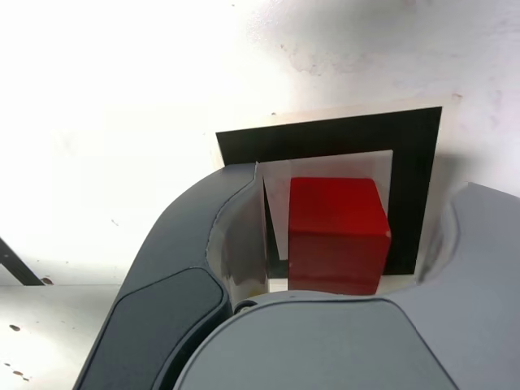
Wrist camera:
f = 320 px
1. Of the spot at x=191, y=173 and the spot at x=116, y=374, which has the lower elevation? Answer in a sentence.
It's the spot at x=191, y=173.
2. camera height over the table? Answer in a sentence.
It's 13.2cm up.
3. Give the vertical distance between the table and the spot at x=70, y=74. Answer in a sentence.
It's 0.0cm up.
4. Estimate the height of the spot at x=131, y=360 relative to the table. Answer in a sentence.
Its height is 10.7cm.
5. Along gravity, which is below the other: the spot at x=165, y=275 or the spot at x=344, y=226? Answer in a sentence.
It's the spot at x=344, y=226.
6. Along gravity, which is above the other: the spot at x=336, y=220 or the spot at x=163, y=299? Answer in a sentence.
The spot at x=163, y=299 is higher.
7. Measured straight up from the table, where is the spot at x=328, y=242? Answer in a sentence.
Its height is 4.0cm.
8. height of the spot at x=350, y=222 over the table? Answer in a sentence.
It's 3.2cm up.
